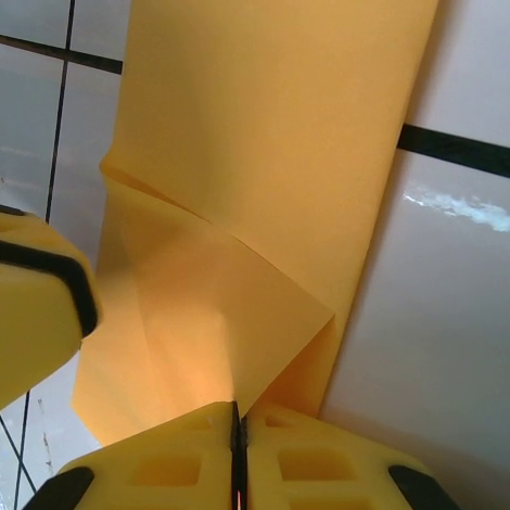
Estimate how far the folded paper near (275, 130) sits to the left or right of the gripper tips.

0.7 centimetres right

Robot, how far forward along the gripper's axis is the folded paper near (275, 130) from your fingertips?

2.3 centimetres

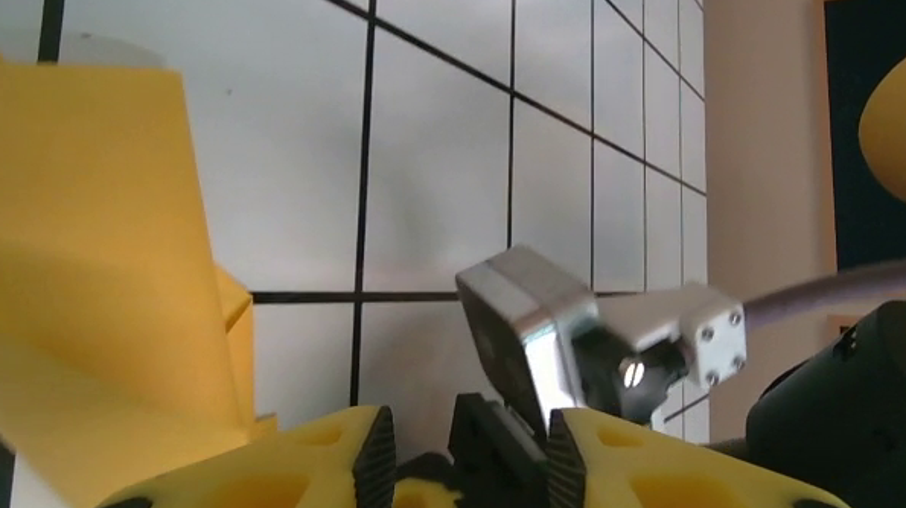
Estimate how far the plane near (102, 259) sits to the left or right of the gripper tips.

8.4 centimetres left

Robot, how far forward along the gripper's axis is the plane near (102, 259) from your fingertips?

4.8 centimetres

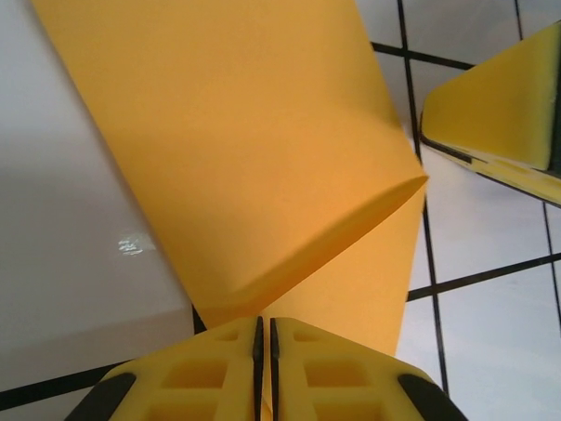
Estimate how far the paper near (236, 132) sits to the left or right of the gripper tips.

0.9 centimetres left

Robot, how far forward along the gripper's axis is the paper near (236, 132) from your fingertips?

4.0 centimetres

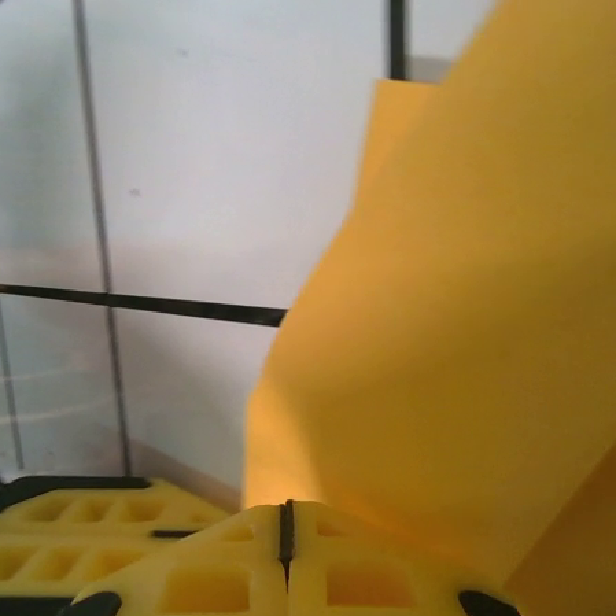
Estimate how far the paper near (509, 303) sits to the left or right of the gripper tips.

2.9 centimetres right

